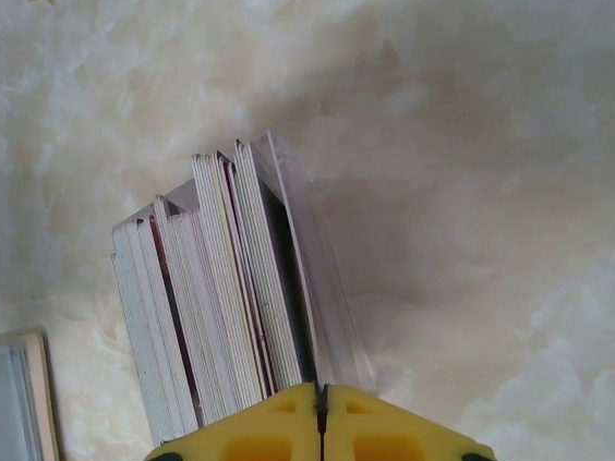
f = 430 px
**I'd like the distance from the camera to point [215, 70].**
22.0 centimetres

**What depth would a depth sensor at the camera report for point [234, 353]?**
12.8 centimetres

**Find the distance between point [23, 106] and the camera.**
29.5 centimetres

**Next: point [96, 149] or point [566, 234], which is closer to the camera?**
point [566, 234]

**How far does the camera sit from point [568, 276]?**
14.7 centimetres

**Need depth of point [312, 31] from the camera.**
19.4 centimetres

